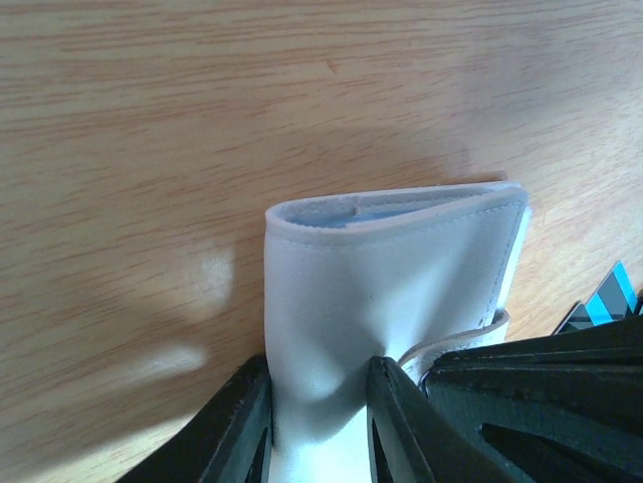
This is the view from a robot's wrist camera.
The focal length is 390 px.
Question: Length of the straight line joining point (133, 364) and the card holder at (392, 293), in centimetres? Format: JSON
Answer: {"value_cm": 5.5}

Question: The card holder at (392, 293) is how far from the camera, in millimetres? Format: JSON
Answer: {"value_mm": 83}

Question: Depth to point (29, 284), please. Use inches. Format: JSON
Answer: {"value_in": 2.5}

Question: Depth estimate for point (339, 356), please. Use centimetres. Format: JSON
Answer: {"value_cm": 8.3}

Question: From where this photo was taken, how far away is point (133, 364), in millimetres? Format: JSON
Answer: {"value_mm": 79}

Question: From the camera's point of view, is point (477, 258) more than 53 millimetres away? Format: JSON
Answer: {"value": true}

